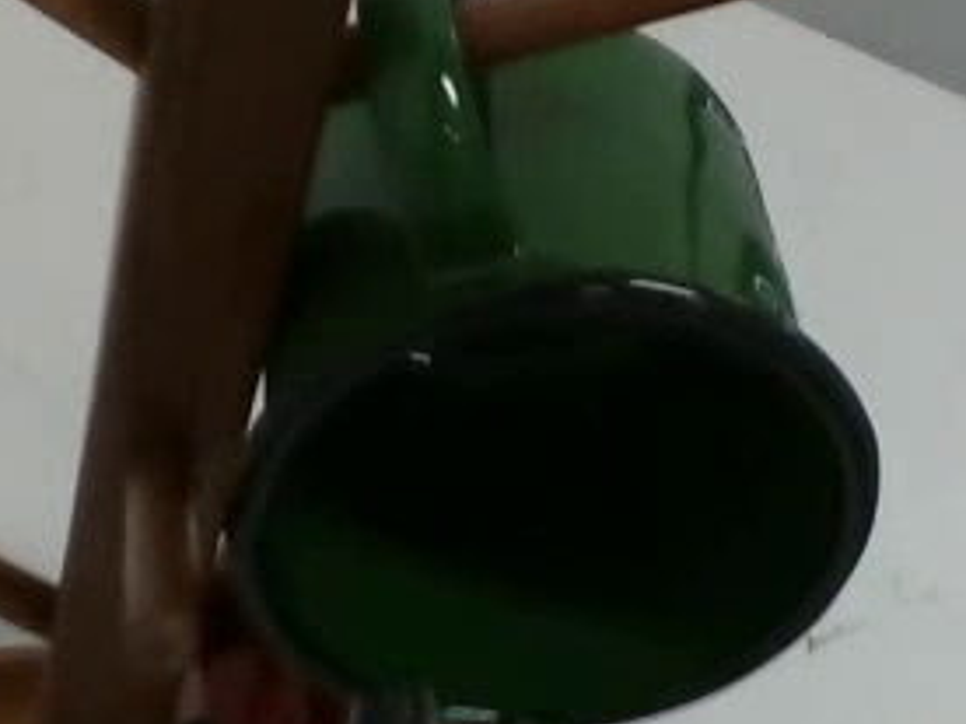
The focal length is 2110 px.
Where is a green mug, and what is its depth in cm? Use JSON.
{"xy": [565, 477], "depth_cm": 33.9}
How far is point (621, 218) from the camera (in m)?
0.275
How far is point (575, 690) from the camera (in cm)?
31.3
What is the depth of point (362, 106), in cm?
28.6
